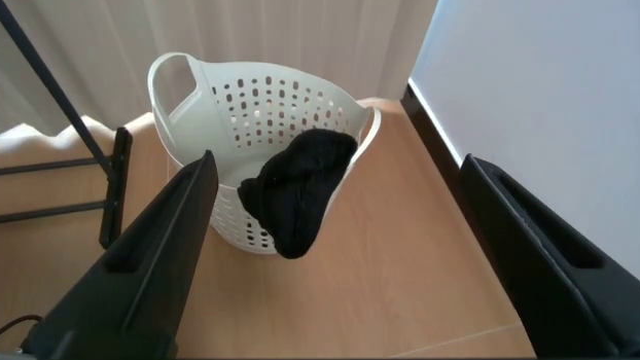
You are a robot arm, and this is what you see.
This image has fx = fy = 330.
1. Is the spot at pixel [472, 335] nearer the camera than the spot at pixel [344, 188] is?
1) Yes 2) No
1
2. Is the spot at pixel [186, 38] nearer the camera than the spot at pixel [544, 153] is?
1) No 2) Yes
1
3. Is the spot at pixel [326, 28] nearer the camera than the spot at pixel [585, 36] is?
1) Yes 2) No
2
